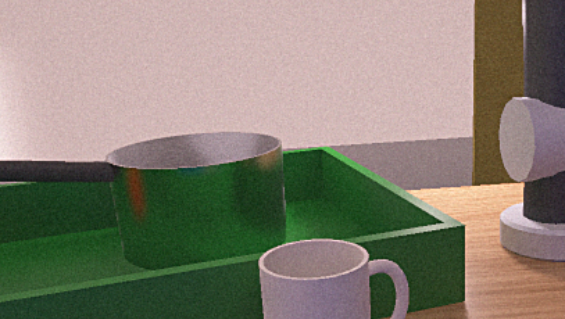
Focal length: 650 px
(1) Can you see whether the surface at <344, 222> or the pot at <170, 199> is farther from the camera?
Solution: The surface at <344, 222>.
(2) At what distance from the camera does the surface at <218, 201> appear?
Solution: 69.1 cm.
(3) Please tell me the depth of the surface at <353, 264> as seen from the camera.
Solution: 47.9 cm.
(4) what is distance between the pot at <170, 199> and the surface at <344, 222>
Solution: 24.4 cm.
(5) Compute the depth of the surface at <245, 280> in camera coordinates.
Solution: 52.7 cm.
(6) In terms of distance to the camera, which is greater: the surface at <183, 157> or the surface at <13, 307>?
Solution: The surface at <183, 157>.
